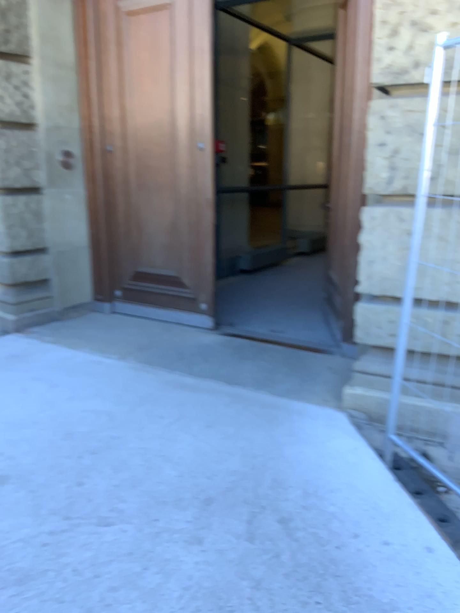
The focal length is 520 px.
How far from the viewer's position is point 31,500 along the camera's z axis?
2186 millimetres

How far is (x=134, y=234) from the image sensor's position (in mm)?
4508

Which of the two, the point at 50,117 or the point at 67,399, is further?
the point at 50,117

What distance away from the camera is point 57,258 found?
456 cm

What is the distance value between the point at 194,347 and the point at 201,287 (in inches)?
23.8

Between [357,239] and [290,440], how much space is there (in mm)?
1148

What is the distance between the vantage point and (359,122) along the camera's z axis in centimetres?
309

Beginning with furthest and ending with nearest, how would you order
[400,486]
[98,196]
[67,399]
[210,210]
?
[98,196] > [210,210] > [67,399] > [400,486]

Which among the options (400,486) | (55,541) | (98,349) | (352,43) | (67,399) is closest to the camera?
(55,541)

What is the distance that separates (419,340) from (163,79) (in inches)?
111

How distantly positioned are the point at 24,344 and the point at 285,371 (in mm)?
2038

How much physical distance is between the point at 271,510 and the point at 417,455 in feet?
2.56

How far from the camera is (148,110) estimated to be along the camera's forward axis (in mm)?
4160

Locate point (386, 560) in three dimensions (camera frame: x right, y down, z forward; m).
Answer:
(0.55, 0.91, 1.85)

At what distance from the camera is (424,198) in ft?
7.85

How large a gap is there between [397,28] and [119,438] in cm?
237

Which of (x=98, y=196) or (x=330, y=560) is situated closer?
(x=330, y=560)

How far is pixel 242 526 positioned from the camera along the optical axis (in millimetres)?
2014

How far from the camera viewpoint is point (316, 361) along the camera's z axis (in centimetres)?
359

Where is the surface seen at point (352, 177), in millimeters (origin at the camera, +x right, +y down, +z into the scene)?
(745, -784, 3172)

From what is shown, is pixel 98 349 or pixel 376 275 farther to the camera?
pixel 98 349

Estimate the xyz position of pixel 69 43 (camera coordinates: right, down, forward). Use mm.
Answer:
(-1346, -2182, 4305)

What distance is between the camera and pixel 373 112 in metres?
2.50
